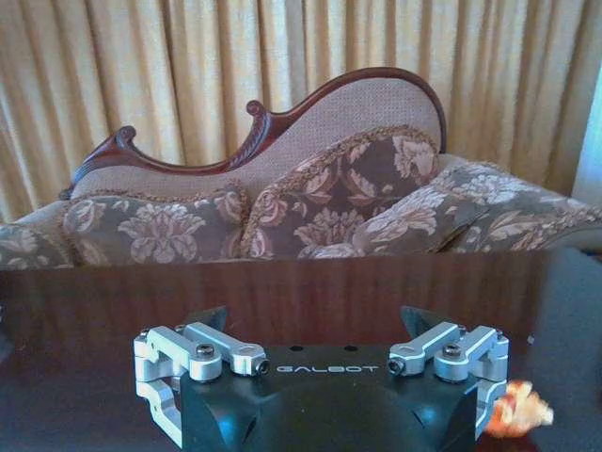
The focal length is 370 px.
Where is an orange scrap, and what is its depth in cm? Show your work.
Location: (516, 411)
Edge pixels: (490, 435), (539, 395)
Span in pixels = √((539 - 490)² + (435 - 395)²) = 63 px
Real span ≈ 4.1 cm
Distance = focal length × real span / span in pixels = 370 × 4.1 / 63 = 24.1 cm
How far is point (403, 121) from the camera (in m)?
1.489
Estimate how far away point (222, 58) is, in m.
1.962
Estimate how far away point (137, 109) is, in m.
2.060
